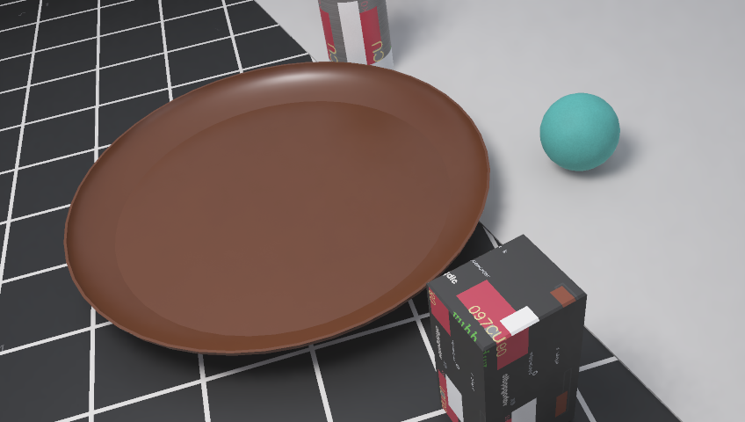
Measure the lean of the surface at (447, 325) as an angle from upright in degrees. 0°
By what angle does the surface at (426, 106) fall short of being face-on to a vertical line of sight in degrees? 35°
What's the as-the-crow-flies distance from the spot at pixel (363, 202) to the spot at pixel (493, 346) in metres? 0.183 m
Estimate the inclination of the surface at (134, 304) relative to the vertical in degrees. 64°
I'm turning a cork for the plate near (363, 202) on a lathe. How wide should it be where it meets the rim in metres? 0.233 m
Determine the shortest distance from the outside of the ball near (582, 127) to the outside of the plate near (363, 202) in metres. 0.031 m
